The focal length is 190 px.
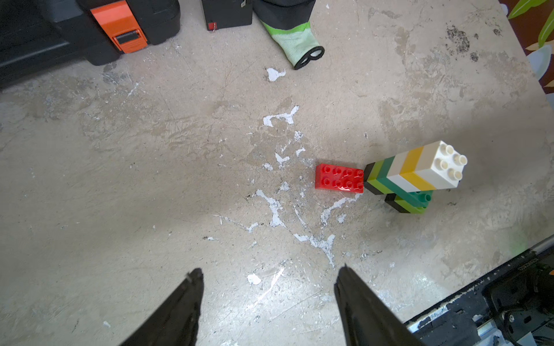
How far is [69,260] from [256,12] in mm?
389

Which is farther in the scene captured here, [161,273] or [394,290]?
[394,290]

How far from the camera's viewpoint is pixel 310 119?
297 mm

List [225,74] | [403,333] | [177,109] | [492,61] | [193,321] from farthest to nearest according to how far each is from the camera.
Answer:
[492,61] → [225,74] → [177,109] → [193,321] → [403,333]

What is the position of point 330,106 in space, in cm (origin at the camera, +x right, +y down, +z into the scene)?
(8.9, -9.3, 30.6)

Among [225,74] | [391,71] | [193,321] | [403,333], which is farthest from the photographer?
[391,71]

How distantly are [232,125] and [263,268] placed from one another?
0.185m

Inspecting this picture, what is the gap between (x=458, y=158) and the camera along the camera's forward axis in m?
0.184

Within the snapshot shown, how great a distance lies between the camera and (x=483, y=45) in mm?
390

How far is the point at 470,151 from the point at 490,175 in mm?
51

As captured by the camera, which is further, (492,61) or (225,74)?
(492,61)

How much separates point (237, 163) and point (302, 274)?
0.535 feet

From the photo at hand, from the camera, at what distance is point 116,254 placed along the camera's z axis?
22.5 centimetres

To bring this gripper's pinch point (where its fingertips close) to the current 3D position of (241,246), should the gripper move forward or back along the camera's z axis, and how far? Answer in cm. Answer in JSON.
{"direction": "forward", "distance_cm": 15.4}

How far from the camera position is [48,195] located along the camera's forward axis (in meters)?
0.223

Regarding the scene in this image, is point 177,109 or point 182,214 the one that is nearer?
point 182,214

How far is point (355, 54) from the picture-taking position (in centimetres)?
33.2

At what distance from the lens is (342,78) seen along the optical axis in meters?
0.319

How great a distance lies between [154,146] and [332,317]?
0.311m

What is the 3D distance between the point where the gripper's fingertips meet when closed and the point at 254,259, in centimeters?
16.7

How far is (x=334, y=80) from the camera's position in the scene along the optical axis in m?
0.315

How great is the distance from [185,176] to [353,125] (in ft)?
0.844

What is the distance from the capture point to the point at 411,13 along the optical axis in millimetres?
371

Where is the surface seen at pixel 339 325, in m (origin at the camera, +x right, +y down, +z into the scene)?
(0.085, 0.191, 0.254)

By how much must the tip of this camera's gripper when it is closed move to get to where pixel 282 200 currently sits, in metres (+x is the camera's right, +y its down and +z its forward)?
(0.011, -0.010, 0.173)

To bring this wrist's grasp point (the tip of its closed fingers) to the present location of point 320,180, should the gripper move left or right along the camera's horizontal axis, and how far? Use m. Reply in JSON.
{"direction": "right", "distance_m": 0.062}

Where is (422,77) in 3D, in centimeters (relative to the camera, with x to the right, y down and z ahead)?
(26.5, -15.5, 34.8)
